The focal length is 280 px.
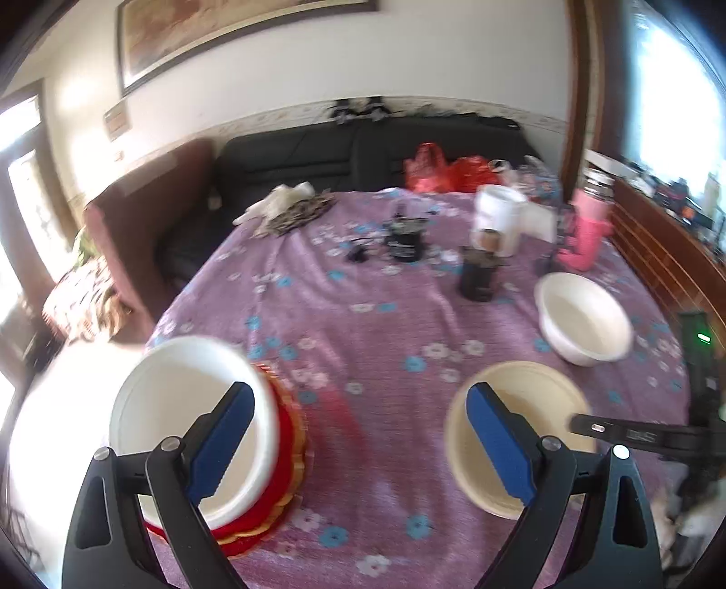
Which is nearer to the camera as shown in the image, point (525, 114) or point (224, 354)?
point (224, 354)

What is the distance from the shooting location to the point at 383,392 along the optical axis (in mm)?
277

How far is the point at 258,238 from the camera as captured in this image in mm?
532

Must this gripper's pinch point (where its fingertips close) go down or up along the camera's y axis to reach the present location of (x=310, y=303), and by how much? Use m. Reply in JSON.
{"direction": "up", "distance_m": 0.038}

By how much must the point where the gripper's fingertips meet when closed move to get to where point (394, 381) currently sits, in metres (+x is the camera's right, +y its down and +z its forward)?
(0.035, 0.045, 0.155)

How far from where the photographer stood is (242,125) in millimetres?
1374

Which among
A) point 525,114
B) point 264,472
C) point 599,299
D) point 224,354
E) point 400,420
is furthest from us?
point 525,114

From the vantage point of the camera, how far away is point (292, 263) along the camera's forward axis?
46.1 cm

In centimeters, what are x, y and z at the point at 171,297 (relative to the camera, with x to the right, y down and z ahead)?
(-102.5, -4.4, 126.0)

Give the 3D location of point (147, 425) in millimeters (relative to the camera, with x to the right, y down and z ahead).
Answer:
(-179, 100, 166)

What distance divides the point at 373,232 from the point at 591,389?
445mm

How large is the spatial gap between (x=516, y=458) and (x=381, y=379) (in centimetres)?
22.5

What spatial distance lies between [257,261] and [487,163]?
1037 mm

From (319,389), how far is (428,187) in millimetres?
1015

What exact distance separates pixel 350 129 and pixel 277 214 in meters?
1.003

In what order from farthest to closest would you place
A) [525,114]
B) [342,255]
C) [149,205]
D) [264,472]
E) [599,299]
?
[525,114] > [149,205] > [342,255] > [599,299] > [264,472]

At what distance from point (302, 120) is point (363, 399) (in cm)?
166.9

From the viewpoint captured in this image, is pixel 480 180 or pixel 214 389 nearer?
pixel 214 389

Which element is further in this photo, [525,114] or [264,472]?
[525,114]

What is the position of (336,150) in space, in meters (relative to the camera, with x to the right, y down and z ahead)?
(-0.125, -0.802, 1.273)

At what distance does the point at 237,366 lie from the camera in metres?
0.179

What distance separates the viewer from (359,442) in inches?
9.40

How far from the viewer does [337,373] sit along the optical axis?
0.298 meters

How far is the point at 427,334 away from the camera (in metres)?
0.326

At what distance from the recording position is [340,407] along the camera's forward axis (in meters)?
0.267

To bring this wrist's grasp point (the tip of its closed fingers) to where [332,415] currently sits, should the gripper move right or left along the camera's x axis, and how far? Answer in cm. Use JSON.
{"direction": "left", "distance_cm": 2.8}

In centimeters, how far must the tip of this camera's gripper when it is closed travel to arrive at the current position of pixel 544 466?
9.1
